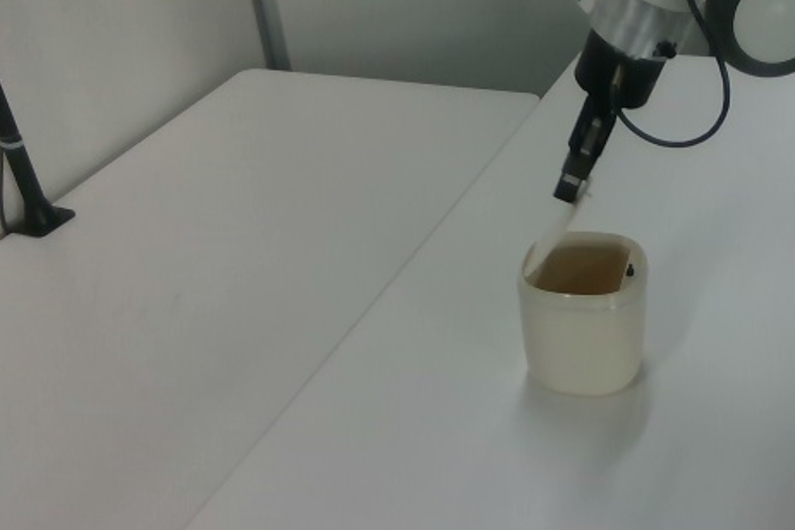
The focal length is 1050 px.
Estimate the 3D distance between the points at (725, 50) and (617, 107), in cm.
15.2
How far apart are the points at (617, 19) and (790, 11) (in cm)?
17.1
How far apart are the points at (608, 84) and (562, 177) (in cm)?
12.9
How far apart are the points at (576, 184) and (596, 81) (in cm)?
12.3
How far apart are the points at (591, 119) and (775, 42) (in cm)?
21.5
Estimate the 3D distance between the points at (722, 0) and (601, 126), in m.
0.192
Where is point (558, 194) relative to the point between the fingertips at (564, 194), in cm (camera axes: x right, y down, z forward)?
-0.6, 0.2, -1.3
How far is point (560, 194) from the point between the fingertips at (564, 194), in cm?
1.4
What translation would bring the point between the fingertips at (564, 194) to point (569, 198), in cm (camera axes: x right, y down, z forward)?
0.5, 0.5, -1.4
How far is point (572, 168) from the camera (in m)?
1.005
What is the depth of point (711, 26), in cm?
81.4
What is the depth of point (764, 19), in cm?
78.0
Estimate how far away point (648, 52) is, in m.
0.907
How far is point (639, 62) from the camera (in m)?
0.934
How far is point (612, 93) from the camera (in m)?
0.942
